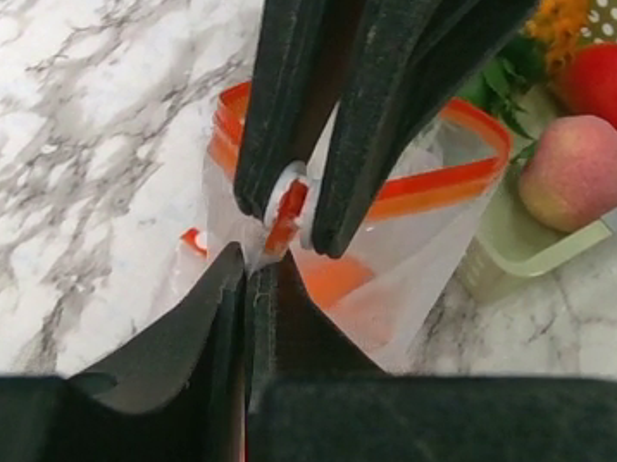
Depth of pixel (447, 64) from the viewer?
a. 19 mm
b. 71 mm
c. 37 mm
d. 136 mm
d
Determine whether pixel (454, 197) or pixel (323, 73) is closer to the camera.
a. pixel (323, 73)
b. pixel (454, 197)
a
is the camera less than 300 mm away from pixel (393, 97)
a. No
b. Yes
b
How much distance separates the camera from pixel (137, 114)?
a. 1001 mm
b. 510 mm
b
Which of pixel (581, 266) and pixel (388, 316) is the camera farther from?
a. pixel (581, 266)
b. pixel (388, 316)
a
